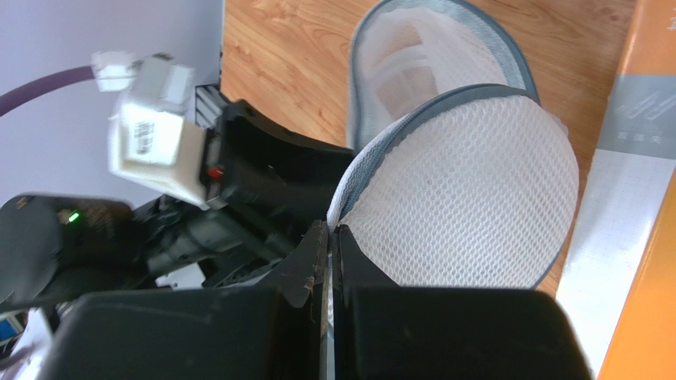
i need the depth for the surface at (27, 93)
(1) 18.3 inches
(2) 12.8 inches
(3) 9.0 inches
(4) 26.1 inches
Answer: (1)
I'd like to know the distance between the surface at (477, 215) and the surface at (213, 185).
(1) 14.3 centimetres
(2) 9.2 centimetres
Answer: (1)
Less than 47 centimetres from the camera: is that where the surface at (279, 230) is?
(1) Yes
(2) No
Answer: (1)
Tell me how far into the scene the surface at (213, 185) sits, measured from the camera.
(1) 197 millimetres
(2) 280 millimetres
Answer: (1)
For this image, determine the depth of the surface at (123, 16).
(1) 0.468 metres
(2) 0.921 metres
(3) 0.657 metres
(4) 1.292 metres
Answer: (1)
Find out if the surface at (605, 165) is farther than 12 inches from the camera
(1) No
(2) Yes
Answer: (1)
